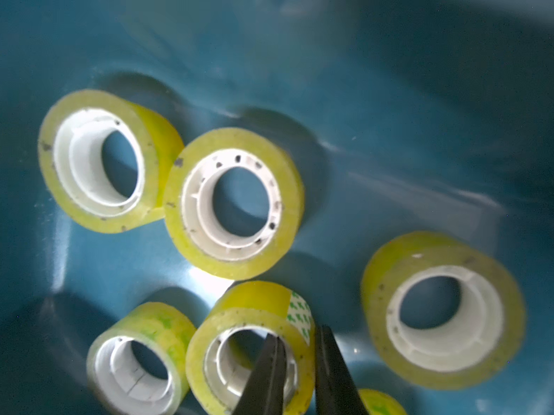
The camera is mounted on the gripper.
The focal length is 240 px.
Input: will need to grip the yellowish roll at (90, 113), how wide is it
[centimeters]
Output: Maybe 4.7cm.
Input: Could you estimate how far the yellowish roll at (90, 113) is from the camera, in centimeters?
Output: Around 8.4cm.
